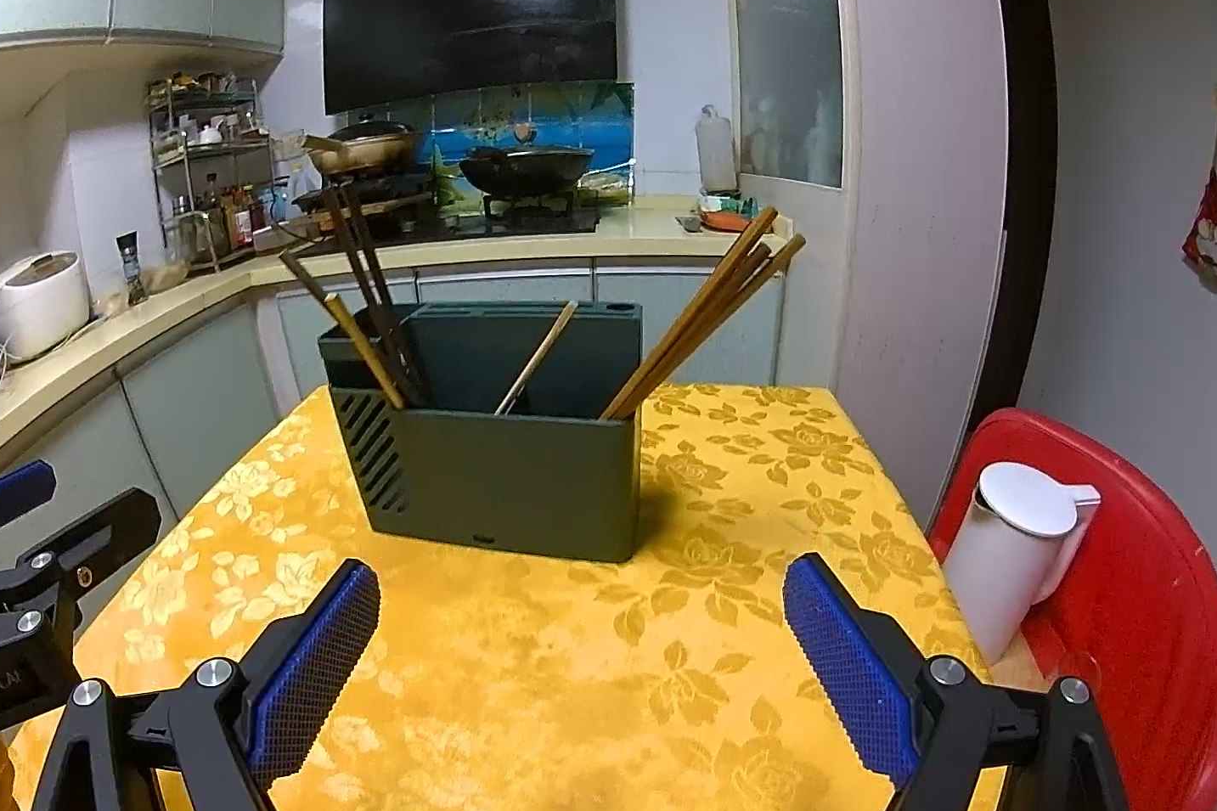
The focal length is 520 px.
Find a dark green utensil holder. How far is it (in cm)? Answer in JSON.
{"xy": [541, 479], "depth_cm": 33.0}
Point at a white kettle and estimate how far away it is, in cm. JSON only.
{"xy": [1017, 540], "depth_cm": 37.5}
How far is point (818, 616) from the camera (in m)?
0.09
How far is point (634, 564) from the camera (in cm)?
35.5
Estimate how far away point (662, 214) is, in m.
1.26
